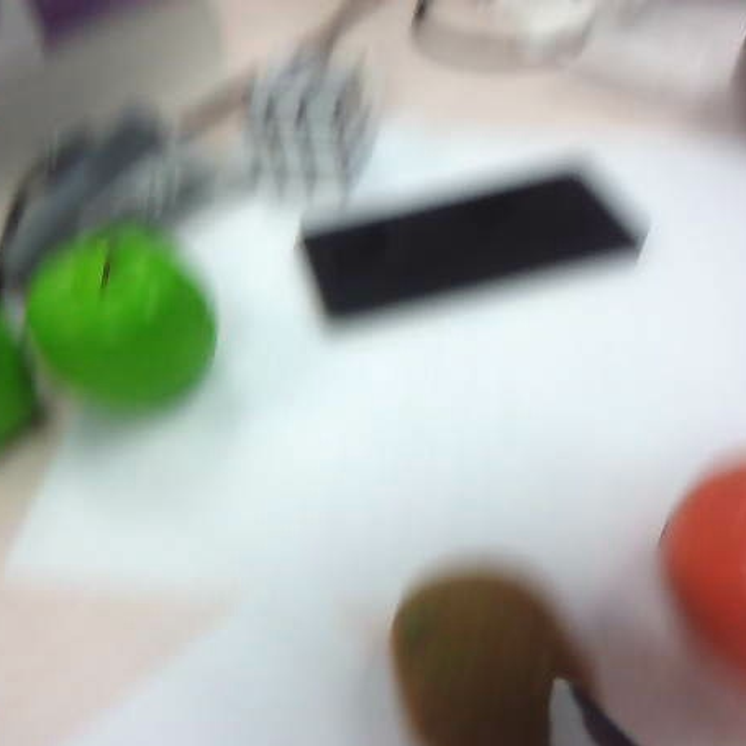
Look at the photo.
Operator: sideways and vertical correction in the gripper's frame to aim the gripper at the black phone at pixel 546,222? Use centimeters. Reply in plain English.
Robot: Move 11.7 cm right and 3.0 cm down.
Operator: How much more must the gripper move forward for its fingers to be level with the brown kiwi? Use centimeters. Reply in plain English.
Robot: Something like 8.5 cm.
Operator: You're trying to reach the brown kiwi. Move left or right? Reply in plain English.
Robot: Right, no doubt.
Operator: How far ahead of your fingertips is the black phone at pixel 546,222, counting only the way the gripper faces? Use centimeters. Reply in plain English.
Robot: Something like 31.9 cm.
